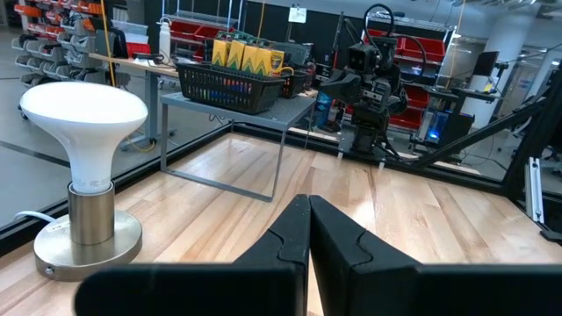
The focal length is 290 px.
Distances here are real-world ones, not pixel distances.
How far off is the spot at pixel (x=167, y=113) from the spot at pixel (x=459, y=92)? 3.82 m
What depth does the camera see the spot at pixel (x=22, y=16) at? 2.58 m
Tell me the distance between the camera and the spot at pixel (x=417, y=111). 3.70 m
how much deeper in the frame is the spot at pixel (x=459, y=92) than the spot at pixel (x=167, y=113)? 2.93 m
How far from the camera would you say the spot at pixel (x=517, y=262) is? 0.43 m
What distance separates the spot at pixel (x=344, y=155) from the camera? 0.74 m
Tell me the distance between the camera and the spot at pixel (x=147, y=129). 2.72 m
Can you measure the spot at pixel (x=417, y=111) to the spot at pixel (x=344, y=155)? 3.41 m
